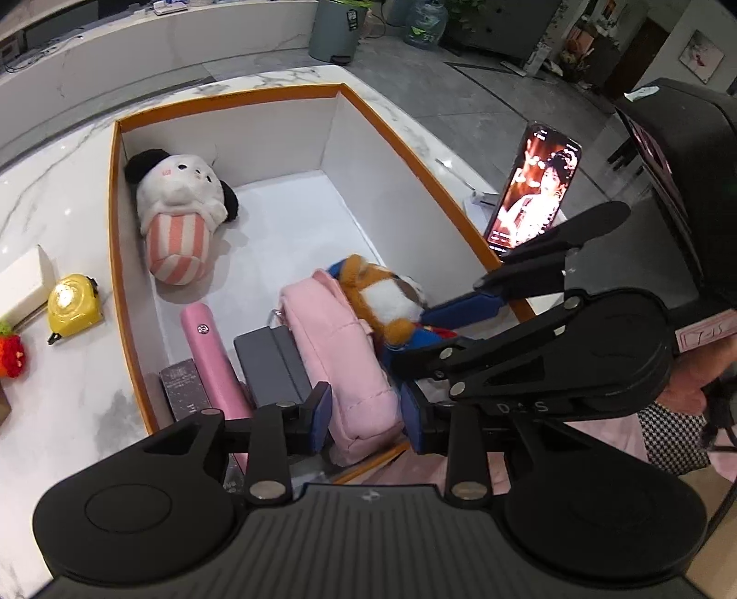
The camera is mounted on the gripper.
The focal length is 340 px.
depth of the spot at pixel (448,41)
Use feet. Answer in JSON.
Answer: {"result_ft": 6.6}
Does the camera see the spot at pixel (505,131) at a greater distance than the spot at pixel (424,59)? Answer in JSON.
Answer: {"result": false}
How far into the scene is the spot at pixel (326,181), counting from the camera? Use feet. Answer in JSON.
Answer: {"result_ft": 1.2}
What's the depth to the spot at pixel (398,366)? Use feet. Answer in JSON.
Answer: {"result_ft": 0.6}
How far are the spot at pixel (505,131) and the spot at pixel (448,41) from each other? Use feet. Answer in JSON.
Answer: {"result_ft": 4.0}
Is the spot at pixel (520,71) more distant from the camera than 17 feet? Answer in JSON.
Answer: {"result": false}
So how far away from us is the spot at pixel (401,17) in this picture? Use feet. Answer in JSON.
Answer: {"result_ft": 5.9}
